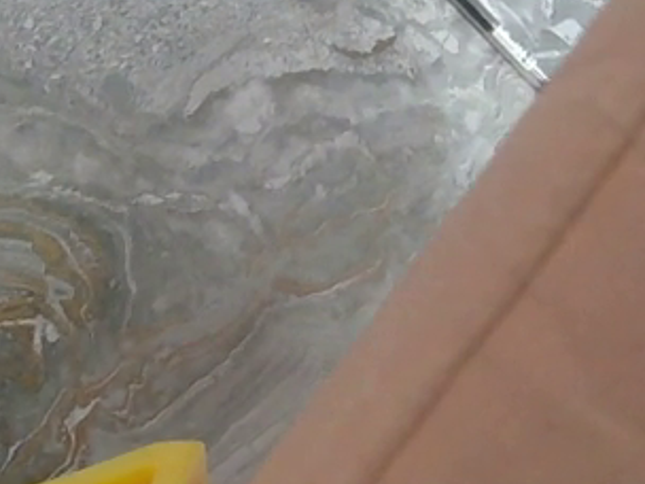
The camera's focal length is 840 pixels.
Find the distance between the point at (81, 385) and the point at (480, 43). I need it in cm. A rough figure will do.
Roughly 25 centimeters.

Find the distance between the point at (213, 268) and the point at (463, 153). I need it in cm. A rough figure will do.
Roughly 14 centimeters.

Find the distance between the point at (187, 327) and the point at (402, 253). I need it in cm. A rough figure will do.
Roughly 10 centimeters.

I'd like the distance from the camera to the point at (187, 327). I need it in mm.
It's about 240 millimeters away.

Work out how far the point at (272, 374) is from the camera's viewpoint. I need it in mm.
255 millimeters.

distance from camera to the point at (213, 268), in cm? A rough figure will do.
Approximately 25 centimeters.

